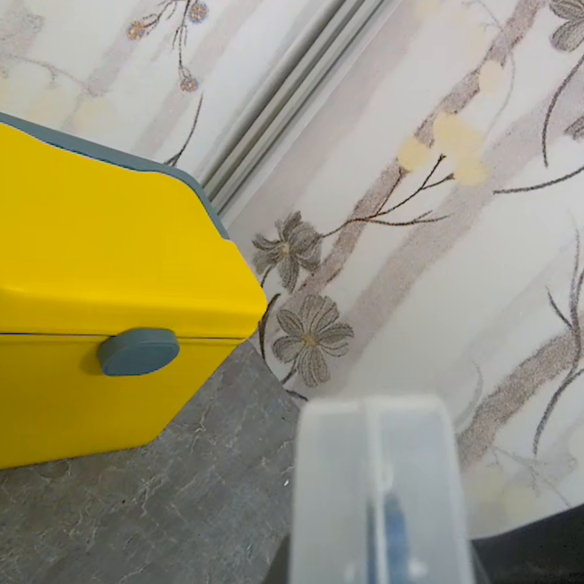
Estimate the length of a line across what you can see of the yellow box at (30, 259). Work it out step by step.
Physical size ~ 20.3 cm
Opposite edges: (7, 116), (63, 457)
Size in the image = sqrt((63 - 7)**2 + (457 - 116)**2) = 346 px
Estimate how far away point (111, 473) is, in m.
0.420
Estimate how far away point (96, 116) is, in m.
0.565
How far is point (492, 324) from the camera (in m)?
0.642
